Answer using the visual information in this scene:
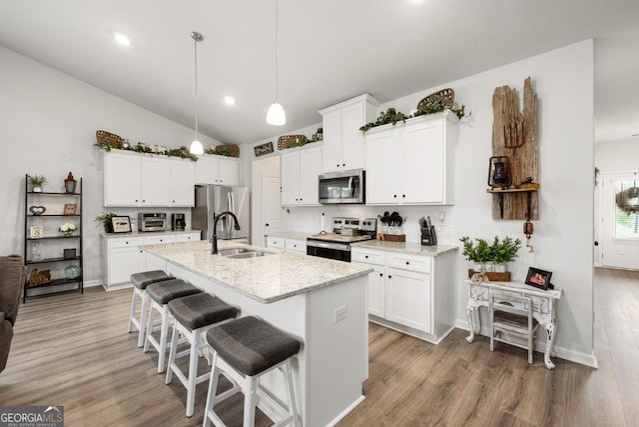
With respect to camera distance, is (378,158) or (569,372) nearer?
(569,372)

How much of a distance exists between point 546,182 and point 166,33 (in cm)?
426

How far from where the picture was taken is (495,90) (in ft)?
9.19

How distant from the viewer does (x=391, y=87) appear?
3.43 meters

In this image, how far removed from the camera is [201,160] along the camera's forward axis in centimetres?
565

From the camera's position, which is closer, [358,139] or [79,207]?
[358,139]

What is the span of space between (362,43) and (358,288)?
237 cm

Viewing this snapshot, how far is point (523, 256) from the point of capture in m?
2.73

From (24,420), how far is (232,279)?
1575 millimetres

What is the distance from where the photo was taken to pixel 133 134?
16.9 feet

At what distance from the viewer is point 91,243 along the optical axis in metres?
4.77

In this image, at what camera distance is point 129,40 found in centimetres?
341

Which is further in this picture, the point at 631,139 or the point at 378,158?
the point at 631,139

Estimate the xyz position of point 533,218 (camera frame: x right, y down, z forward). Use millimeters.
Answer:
(2015, 47, 2641)

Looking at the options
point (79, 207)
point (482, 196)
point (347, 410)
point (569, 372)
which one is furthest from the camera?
point (79, 207)

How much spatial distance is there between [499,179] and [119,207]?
5.77 metres

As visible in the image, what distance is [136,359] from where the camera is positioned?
8.18ft

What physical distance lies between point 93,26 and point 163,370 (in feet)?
12.7

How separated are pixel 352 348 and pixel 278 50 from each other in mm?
3058

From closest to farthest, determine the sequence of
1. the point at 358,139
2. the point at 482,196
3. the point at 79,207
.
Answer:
the point at 482,196
the point at 358,139
the point at 79,207

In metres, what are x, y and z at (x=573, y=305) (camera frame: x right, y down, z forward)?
(2.25, 0.81, 2.48)

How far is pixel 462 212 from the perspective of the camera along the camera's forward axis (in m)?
3.11

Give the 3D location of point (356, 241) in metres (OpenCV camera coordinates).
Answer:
(0.46, 0.35, 3.47)
